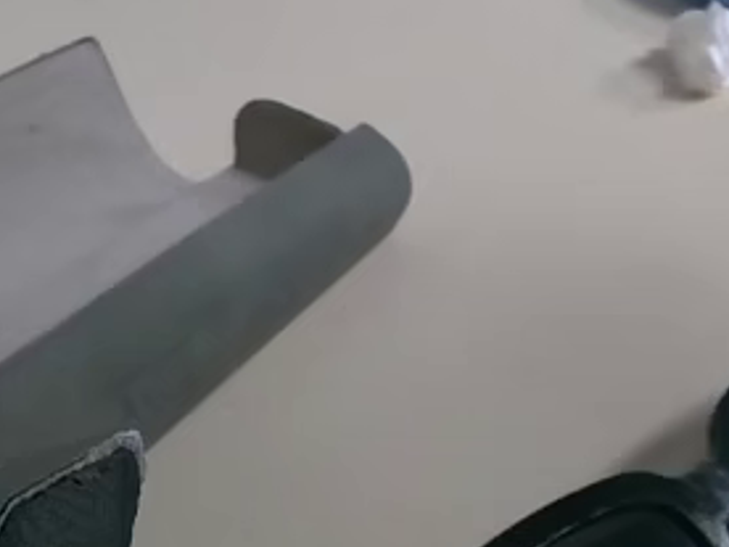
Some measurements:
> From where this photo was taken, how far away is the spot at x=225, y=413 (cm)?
~23 cm
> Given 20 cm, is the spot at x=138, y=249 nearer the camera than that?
No
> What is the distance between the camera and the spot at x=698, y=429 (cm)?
~22 cm
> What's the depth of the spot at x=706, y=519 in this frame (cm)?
~17 cm
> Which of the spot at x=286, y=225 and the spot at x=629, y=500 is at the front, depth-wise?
The spot at x=629, y=500
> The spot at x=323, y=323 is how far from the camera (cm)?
~26 cm
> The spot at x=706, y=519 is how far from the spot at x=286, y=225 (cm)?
~12 cm
